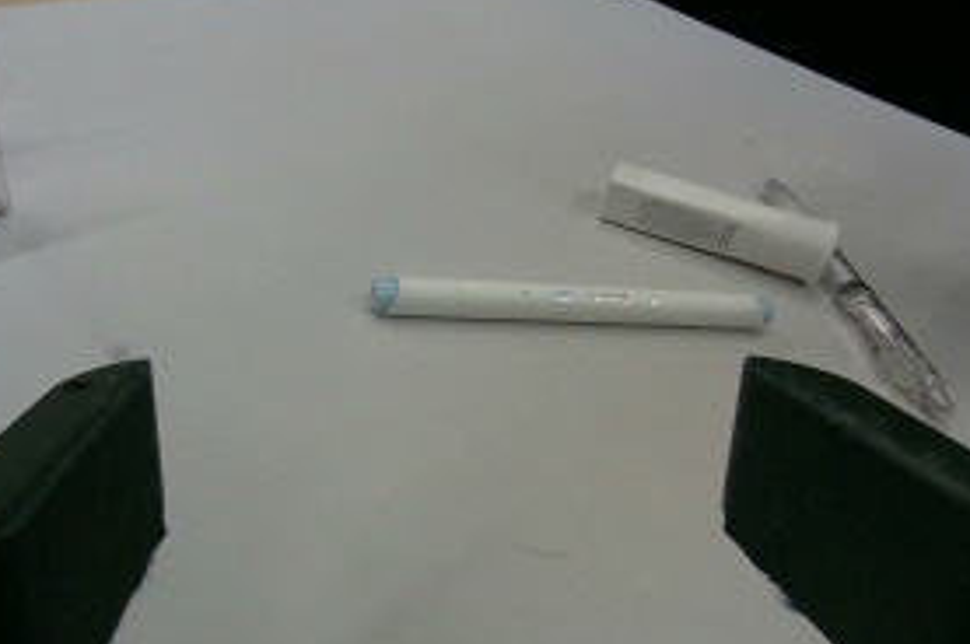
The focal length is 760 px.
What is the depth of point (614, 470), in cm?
21.7
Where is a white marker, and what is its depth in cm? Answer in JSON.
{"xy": [572, 302], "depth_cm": 25.9}
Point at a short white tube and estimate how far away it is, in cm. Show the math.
Pixel: (716, 225)
Edges: (605, 189), (830, 256)
Apparent span = sqrt((830 - 605)**2 + (256 - 189)**2) = 235 px
Real span ~ 8.9 cm
Distance = focal length * real span / apparent span = 760 * 8.9 / 235 = 28.8 cm
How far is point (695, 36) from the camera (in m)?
0.533
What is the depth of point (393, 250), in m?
0.282
